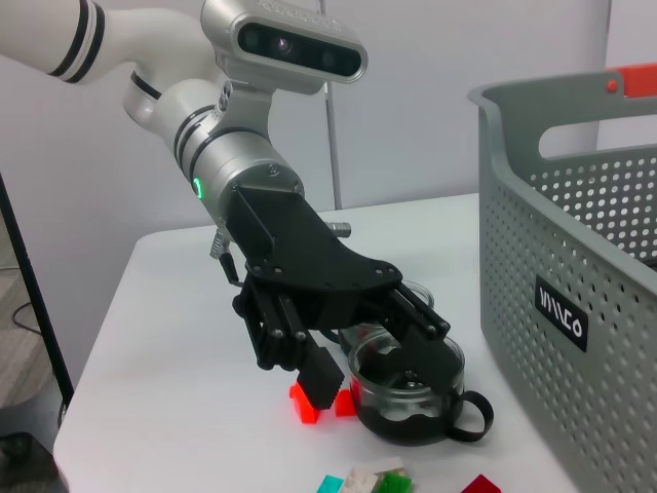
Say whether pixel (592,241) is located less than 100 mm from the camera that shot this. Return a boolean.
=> false
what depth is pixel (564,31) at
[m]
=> roughly 0.723 m
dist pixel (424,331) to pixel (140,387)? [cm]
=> roughly 25.5 cm
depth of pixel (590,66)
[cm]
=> roughly 74.9 cm
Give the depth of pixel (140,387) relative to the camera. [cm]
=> roughly 48.4 cm
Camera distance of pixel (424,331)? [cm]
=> roughly 33.7 cm
